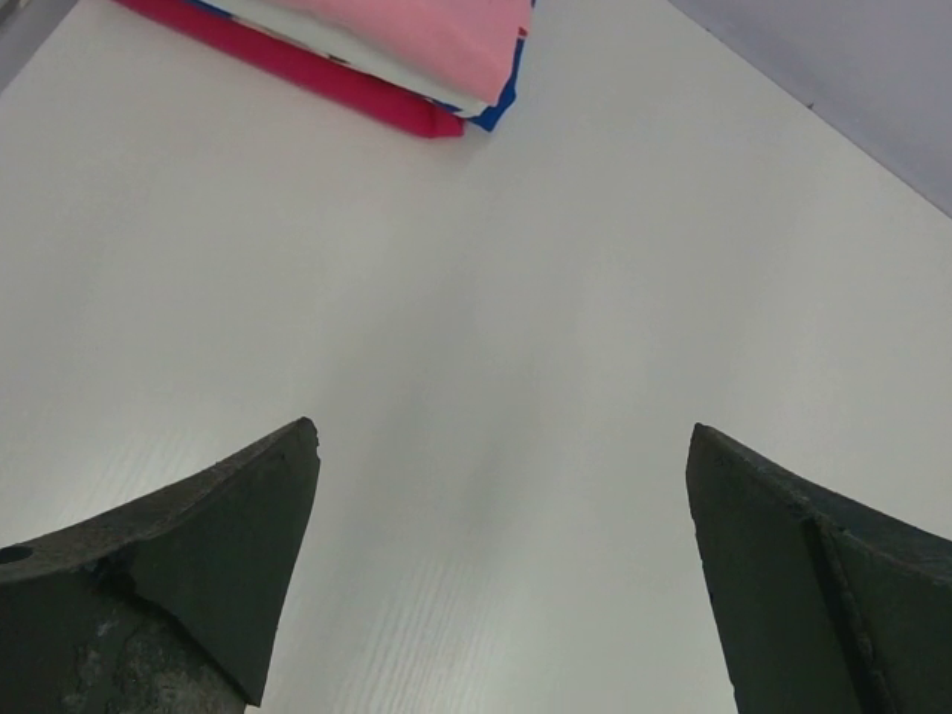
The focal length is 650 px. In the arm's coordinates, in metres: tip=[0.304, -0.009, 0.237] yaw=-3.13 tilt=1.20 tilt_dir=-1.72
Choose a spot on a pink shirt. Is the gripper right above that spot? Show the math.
Pink shirt: pixel (448, 36)
Spot straight below the gripper: (341, 497)
Offset right in the image ≈ 0.016 m
Offset up in the image ≈ 0.216 m
Image right, in the arm's axes = (cos(yaw), sin(yaw)) = (cos(-3.13), sin(-3.13)) = (-1.000, -0.012)
Image up, in the arm's axes = (-sin(yaw), cos(yaw)) = (0.012, -1.000)
Move = offset right * image right + offset up * image up = 0.016 * (-1.000, -0.012) + 0.216 * (0.012, -1.000) = (-0.013, -0.216) m
New position = tip + move = (0.304, -0.009) + (-0.013, -0.216) = (0.291, -0.225) m
Distance to move = sqrt((-0.013)^2 + (-0.216)^2) = 0.216 m
Lined up (within 0.02 m)? 0.216 >= 0.02, so no
